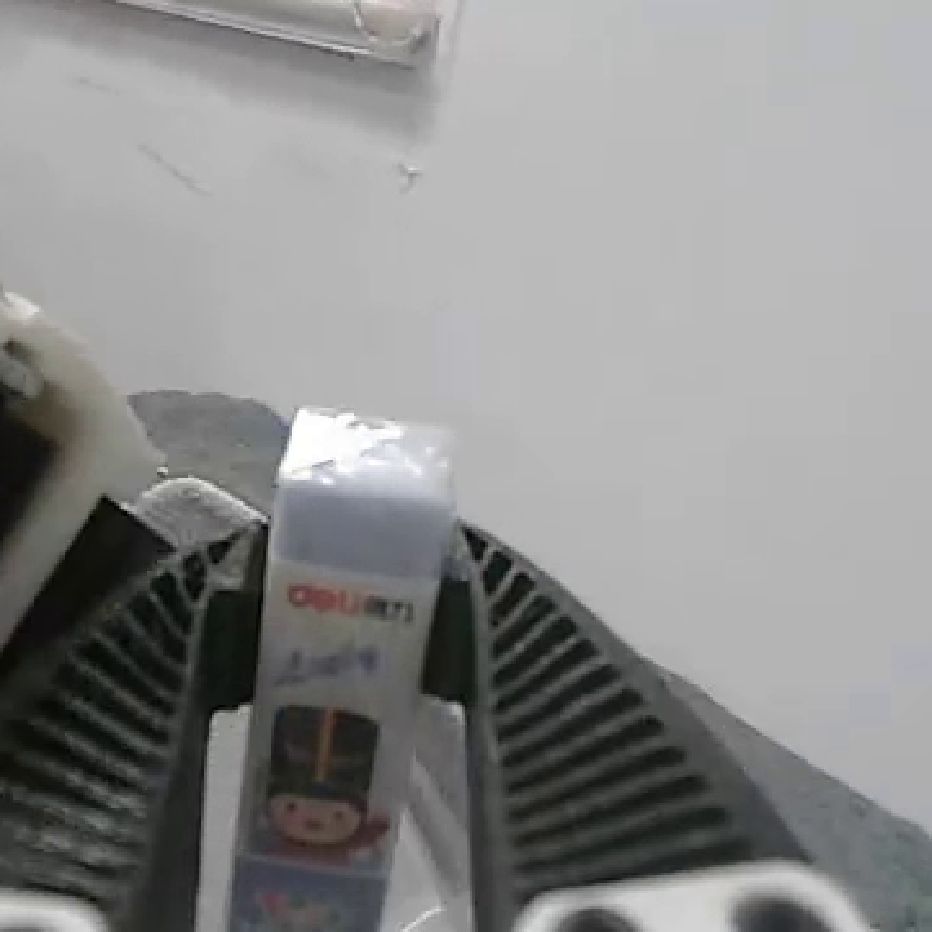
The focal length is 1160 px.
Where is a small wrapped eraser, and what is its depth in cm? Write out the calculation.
Position in the image: (344, 700)
Edge pixels: (258, 668), (422, 687)
Size in pixels = √((422 - 258)² + (687 - 668)²) = 165 px
Real size ≈ 1.7 cm
Distance from the camera = focal length × real size / size in pixels = 1160 × 1.7 / 165 = 12.0 cm
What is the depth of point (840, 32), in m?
0.51
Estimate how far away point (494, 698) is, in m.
0.10
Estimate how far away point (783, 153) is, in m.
0.53
